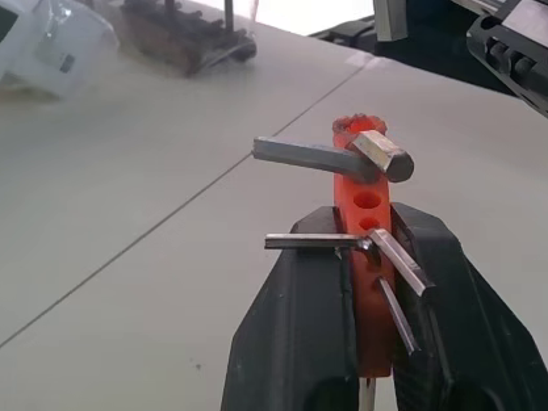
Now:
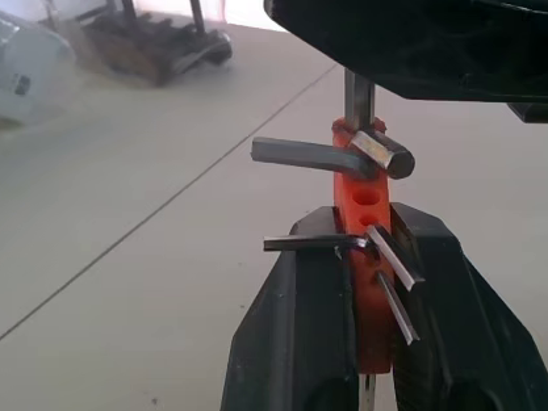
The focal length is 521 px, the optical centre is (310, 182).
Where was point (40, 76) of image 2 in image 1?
[83, 56]
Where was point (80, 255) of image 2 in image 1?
[125, 232]
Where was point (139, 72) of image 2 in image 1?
[171, 62]
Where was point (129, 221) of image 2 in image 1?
[167, 206]
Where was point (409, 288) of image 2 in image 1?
on the gripper
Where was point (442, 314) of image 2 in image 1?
on the gripper
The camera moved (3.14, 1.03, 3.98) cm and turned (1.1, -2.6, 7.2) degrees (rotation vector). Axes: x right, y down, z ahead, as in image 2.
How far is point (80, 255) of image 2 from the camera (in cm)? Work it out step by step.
Match in image 1: (125, 232)
Lens distortion: small
Corrected for the turn = (125, 232) rotated by (-1.1, 2.6, -7.2) degrees = (159, 262)
Disparity in x = 159 - 80 = 79 px
Pixels from centre = 159 - 310 = -151 px
Depth = (focal length * move right - pixels from centre * move ahead) / disparity = (521 * 3.14 - (-151) * 3.98) / 79 = (1635.94 - (-600.98)) / 79 = 2236.92 / 79 = 28.3 cm
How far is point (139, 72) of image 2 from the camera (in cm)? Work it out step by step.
Match in image 1: (171, 62)
Lens distortion: small
Corrected for the turn = (171, 62) rotated by (-1.1, 2.6, -7.2) degrees = (183, 90)
Disparity in x = 183 - 139 = 44 px
Pixels from centre = 183 - 310 = -127 px
Depth = (focal length * move right - pixels from centre * move ahead) / disparity = (521 * 3.14 - (-127) * 3.98) / 44 = (1635.94 - (-505.46)) / 44 = 2141.4 / 44 = 48.7 cm
